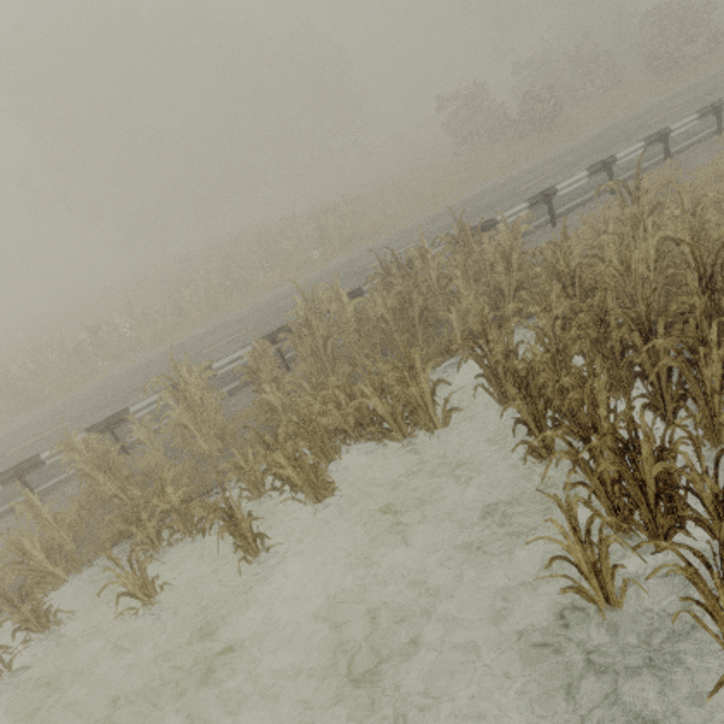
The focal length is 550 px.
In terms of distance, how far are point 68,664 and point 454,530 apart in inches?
239

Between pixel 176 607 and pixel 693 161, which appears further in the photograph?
pixel 693 161

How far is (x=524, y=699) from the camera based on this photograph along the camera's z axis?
4678 mm

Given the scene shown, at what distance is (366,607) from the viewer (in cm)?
651

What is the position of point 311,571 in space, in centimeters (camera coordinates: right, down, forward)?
(-74, 302, 757)

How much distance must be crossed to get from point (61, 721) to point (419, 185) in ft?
92.3

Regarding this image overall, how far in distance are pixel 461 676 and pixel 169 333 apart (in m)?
18.9

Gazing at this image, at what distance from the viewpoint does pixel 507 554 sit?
6.29 m

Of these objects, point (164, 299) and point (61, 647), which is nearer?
point (61, 647)

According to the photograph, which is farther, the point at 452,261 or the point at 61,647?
the point at 452,261

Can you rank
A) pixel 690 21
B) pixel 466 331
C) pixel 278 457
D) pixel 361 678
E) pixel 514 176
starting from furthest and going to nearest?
pixel 690 21, pixel 514 176, pixel 466 331, pixel 278 457, pixel 361 678

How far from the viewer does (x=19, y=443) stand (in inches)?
590

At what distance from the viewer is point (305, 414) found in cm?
869

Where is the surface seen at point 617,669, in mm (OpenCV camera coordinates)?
(2235, 2698, 4559)

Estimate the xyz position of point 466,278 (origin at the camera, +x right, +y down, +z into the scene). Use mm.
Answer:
(1994, -1538, 10974)

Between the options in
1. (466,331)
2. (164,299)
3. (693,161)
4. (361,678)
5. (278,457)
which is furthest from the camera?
(164,299)

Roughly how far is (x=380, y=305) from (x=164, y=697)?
7607mm

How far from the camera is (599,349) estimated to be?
7.65 meters

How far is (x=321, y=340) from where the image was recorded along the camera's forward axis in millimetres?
10913

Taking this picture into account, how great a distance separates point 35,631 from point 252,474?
12.7 feet
